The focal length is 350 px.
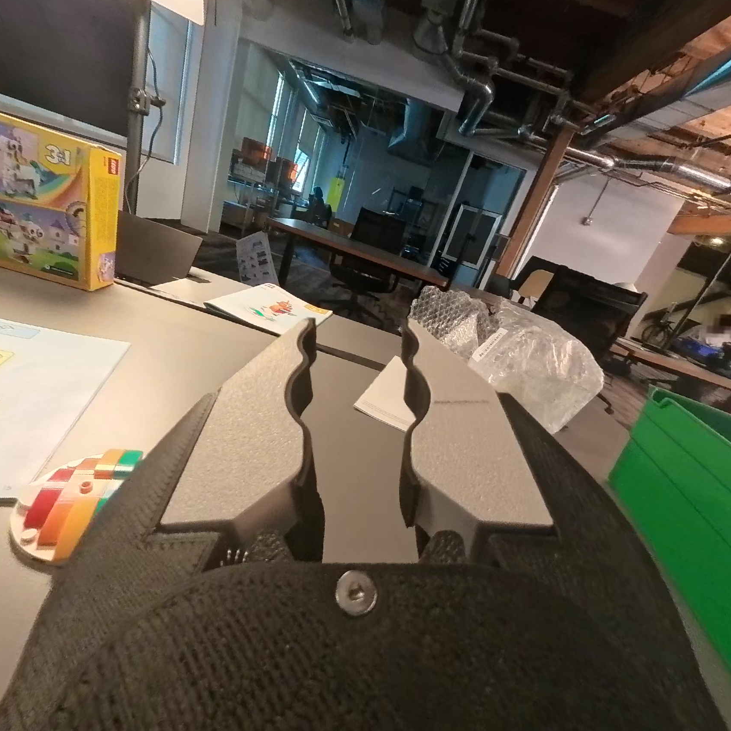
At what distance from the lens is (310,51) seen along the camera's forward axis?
4.08 metres

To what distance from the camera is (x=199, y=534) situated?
0.205 ft

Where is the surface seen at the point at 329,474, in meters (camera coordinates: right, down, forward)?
(-0.025, 0.073, 0.237)

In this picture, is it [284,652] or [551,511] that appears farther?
[551,511]

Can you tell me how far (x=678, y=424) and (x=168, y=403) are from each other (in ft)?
1.30

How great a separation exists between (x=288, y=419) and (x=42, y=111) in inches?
140.16

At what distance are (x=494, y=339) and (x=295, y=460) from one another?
15.10 inches

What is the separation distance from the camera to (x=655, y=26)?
277.1cm

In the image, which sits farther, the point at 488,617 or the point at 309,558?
the point at 309,558

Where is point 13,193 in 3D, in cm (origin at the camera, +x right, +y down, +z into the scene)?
(-33.5, -16.4, 31.8)

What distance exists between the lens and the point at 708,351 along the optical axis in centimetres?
297.7

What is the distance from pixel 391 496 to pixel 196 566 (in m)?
0.19

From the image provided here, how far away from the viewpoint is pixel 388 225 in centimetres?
309.3

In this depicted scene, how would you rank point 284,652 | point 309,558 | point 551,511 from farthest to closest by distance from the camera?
1. point 309,558
2. point 551,511
3. point 284,652

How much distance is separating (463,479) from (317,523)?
0.488ft

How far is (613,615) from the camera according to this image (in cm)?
5.3

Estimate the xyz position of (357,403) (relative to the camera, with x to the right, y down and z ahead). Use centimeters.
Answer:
(-0.8, 3.6, 33.1)

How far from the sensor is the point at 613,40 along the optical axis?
340.8 centimetres

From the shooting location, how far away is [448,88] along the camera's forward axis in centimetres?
412.8

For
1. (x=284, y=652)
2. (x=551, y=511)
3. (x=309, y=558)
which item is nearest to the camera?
(x=284, y=652)

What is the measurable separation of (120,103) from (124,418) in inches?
89.43

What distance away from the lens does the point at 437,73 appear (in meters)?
4.08
